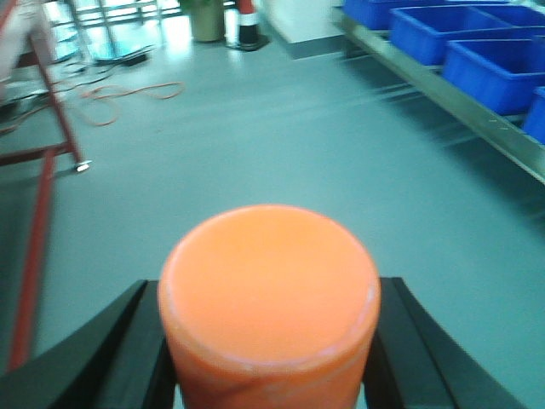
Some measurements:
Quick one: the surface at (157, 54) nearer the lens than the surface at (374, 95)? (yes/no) No.
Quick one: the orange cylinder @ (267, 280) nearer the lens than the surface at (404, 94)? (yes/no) Yes.
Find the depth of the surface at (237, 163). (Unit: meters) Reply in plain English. 1.88 meters, roughly.
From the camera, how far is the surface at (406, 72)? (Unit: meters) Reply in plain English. I'd estimate 1.88 meters.
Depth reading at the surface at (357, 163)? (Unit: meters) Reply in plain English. 1.87 meters, roughly.
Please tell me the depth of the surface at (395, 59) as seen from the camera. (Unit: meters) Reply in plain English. I'd say 1.94 meters.
